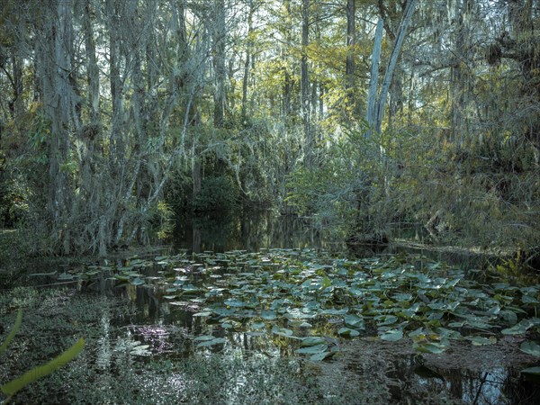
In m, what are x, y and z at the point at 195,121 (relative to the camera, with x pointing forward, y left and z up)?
(17.00, 2.40, 2.60)

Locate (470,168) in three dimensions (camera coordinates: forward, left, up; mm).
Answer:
(6160, -2346, 395)

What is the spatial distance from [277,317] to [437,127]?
328 centimetres

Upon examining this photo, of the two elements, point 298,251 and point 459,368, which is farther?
point 298,251

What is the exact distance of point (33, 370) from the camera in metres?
1.37

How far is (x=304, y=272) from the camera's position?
251 inches

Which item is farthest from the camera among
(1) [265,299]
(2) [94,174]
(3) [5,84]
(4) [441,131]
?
(3) [5,84]

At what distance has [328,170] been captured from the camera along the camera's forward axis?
10328 mm

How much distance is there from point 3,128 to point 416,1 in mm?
9069

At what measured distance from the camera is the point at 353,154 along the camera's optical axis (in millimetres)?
9867

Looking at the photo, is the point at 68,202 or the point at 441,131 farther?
the point at 68,202

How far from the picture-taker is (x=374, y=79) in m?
11.0

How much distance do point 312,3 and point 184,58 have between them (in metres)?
8.76

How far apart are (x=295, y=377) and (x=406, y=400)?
0.68 meters

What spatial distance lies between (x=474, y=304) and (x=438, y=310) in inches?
16.0

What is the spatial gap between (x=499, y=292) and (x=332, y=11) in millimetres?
13993

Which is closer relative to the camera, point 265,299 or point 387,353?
point 387,353

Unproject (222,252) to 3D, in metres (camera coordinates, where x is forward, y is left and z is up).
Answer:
(9.09, 0.82, -0.86)

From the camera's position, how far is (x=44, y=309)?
4.91m

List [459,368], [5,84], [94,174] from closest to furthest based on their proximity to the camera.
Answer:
[459,368], [94,174], [5,84]

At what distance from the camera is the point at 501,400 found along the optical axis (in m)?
2.97

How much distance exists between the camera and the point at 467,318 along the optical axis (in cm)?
433

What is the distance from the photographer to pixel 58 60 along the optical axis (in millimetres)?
7781
